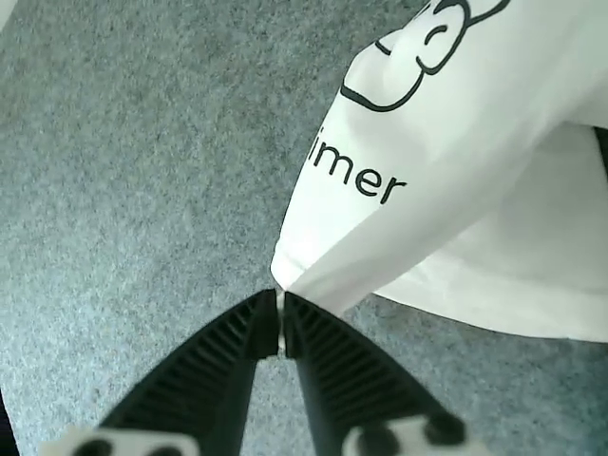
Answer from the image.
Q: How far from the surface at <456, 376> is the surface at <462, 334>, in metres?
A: 0.019 m.
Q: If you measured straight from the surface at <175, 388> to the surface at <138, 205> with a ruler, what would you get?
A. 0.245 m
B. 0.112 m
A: A
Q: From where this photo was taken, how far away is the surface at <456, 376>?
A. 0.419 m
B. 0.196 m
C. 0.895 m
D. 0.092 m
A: B
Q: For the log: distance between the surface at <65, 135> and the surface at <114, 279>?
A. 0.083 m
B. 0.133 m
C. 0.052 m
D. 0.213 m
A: B
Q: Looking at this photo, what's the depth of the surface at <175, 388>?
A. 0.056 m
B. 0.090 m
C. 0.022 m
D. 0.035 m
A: B
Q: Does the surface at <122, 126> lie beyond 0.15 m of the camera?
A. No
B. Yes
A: B
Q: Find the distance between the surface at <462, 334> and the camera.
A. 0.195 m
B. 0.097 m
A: A
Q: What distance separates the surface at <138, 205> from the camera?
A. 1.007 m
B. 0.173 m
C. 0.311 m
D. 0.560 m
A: C
